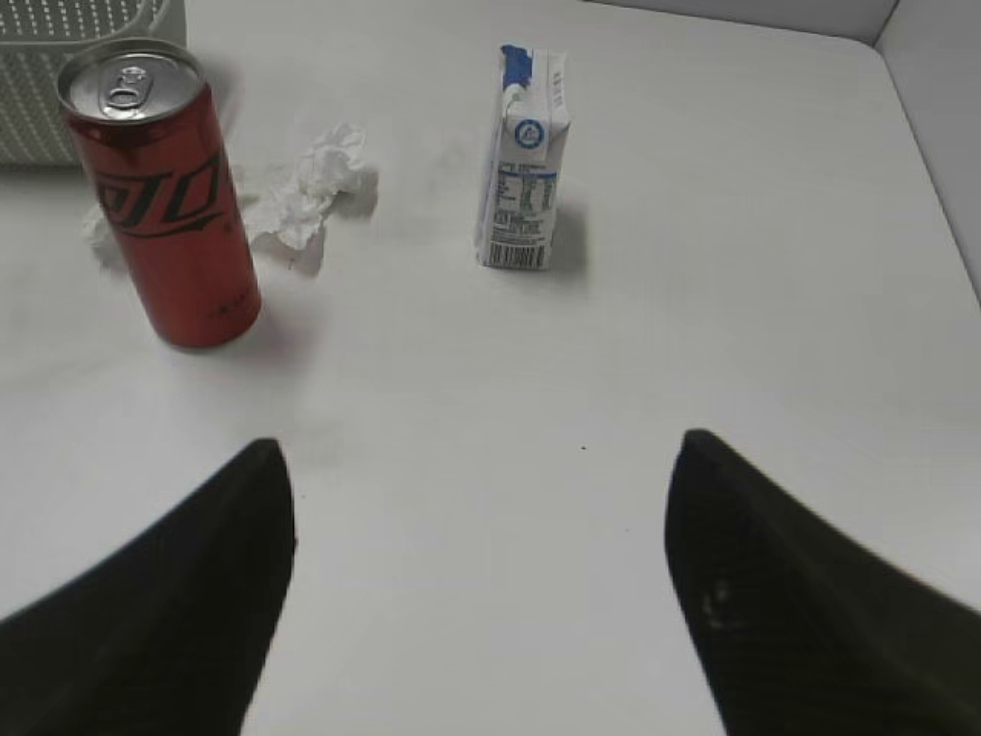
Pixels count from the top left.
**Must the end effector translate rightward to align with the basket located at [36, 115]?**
No.

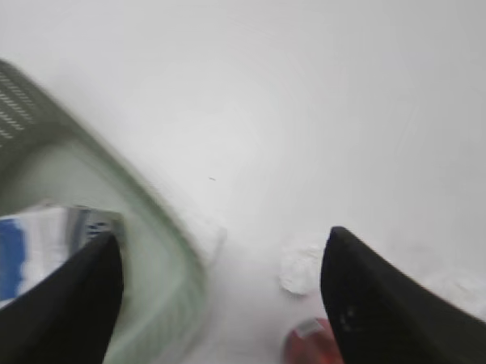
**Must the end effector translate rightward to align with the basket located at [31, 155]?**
No.

